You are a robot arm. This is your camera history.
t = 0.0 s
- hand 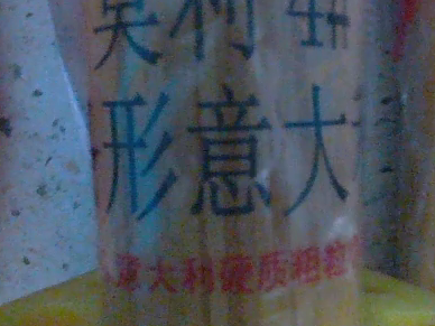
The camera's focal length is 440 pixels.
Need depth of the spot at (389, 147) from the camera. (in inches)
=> 3.8 inches
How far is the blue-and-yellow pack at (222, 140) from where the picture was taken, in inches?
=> 2.1 inches
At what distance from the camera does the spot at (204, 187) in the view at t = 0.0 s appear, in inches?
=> 2.2 inches
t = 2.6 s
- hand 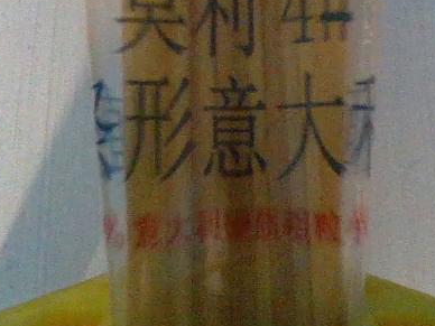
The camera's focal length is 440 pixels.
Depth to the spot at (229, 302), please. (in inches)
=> 2.5 inches
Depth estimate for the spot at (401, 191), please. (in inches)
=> 5.0 inches
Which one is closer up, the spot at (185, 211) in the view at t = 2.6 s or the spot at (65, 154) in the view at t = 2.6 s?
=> the spot at (185, 211) in the view at t = 2.6 s
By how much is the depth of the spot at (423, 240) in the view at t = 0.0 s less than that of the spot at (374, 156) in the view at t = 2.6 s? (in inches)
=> 1.8 inches
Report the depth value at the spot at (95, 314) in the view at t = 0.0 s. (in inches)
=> 2.9 inches
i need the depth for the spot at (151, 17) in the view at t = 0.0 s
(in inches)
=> 2.1 inches
